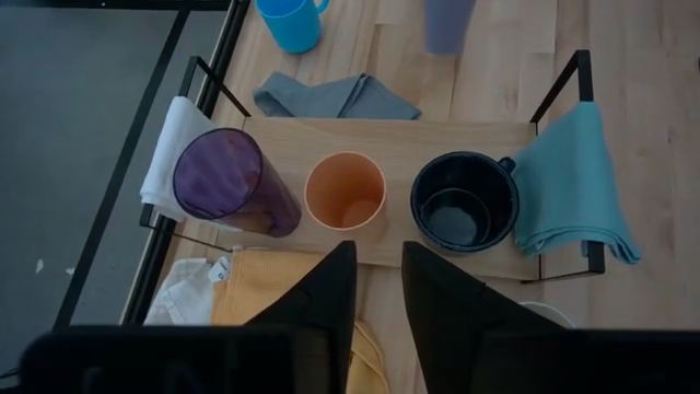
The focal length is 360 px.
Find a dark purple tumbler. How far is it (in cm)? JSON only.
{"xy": [232, 192], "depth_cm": 38.3}
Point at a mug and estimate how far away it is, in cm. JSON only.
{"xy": [465, 204], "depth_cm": 41.9}
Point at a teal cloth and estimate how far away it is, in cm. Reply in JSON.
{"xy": [562, 173], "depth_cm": 31.0}
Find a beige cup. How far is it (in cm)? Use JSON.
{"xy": [346, 184], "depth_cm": 40.4}
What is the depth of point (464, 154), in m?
0.350
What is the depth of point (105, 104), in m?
1.765
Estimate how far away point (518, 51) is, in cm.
53.1
